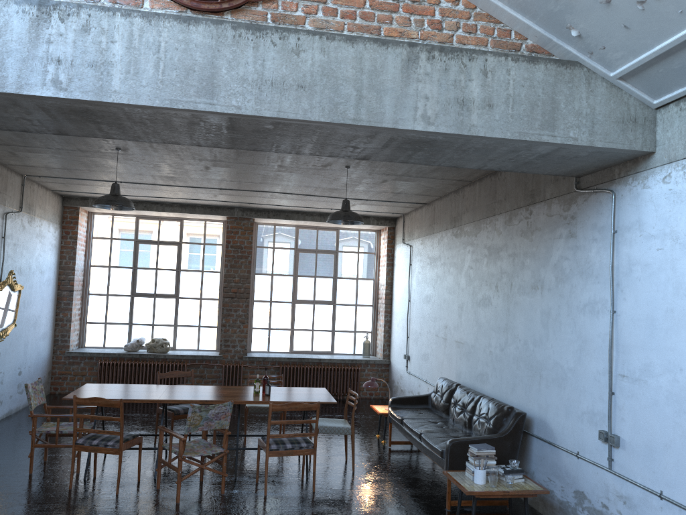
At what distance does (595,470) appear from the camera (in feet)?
17.4

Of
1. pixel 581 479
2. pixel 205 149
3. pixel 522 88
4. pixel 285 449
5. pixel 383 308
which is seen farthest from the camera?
pixel 383 308

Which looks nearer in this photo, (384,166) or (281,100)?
(281,100)

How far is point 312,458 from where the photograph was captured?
788 centimetres

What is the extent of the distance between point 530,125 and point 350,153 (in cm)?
154

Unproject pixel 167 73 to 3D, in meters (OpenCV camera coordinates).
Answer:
(-1.22, -1.28, 4.14)

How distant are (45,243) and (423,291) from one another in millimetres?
6965

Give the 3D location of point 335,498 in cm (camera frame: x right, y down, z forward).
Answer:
(-8, 258, 637)

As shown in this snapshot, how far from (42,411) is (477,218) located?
25.6ft

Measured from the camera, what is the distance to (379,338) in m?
13.2

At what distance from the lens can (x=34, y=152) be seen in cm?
795

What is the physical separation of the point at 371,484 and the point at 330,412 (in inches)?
162

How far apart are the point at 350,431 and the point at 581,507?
2824 mm

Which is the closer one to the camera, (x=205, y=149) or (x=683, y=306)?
(x=683, y=306)

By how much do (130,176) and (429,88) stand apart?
20.7ft

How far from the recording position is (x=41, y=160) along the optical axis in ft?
27.7

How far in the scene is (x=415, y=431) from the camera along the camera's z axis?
7.23m

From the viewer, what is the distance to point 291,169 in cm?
830

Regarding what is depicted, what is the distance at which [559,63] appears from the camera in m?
4.64

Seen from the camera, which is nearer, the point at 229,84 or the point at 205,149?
the point at 229,84

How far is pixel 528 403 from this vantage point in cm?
660

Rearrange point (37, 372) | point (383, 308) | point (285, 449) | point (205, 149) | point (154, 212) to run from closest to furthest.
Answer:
point (285, 449) < point (205, 149) < point (37, 372) < point (154, 212) < point (383, 308)

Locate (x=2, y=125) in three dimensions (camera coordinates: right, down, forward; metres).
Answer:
(-2.75, -1.07, 4.79)
